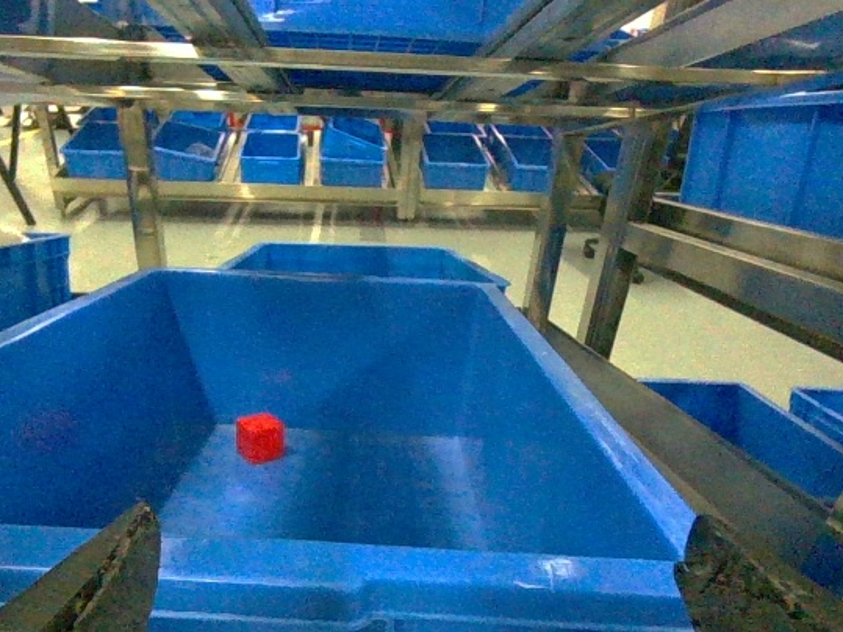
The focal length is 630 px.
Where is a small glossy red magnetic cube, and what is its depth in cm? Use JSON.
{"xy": [260, 430], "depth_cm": 59.4}
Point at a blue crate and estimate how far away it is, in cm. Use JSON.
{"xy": [416, 582], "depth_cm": 18.2}
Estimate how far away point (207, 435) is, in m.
0.654
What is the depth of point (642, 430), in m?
0.741
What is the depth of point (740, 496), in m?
0.557
